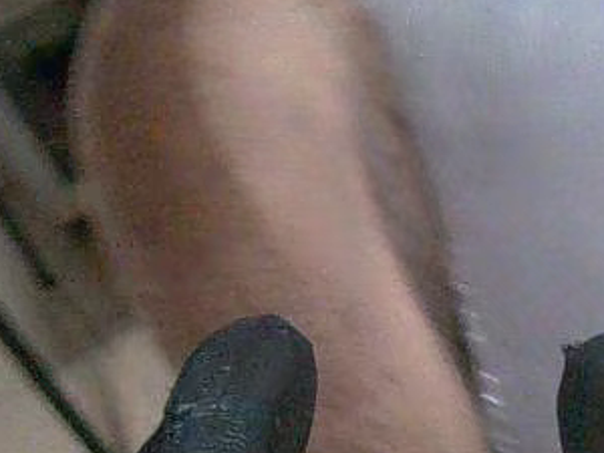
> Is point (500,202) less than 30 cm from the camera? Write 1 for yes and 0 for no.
0
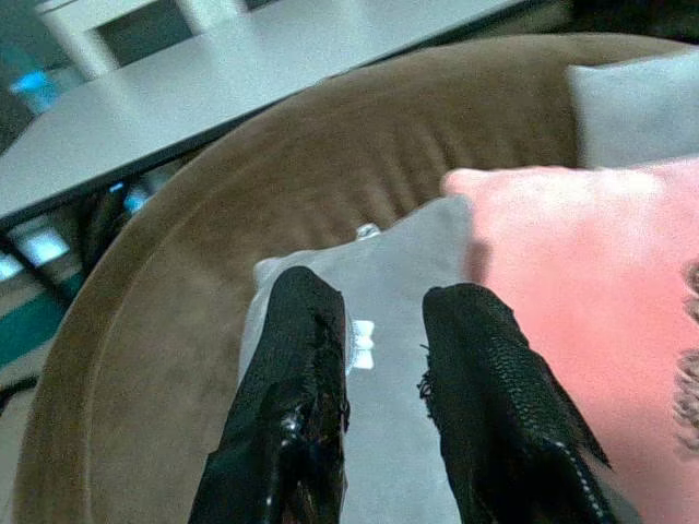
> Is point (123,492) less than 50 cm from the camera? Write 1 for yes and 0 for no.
1
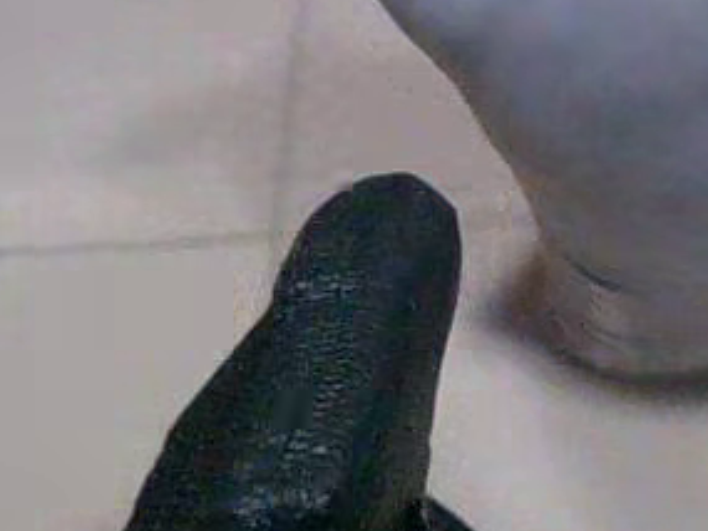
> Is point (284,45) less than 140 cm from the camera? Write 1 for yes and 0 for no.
1
